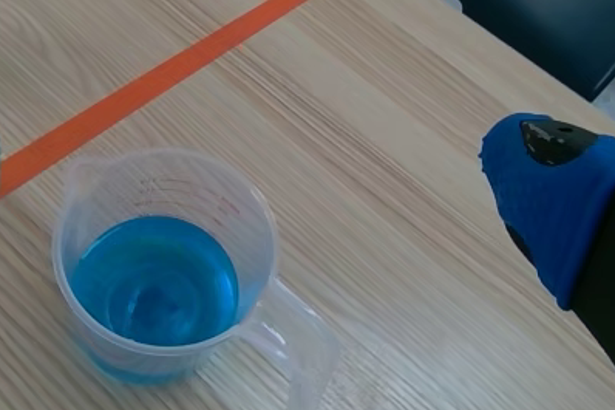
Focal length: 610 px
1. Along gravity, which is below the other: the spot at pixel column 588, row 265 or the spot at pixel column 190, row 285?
the spot at pixel column 190, row 285
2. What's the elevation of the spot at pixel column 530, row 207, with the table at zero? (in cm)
24.7 centimetres
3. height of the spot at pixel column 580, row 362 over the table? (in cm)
0.0 centimetres
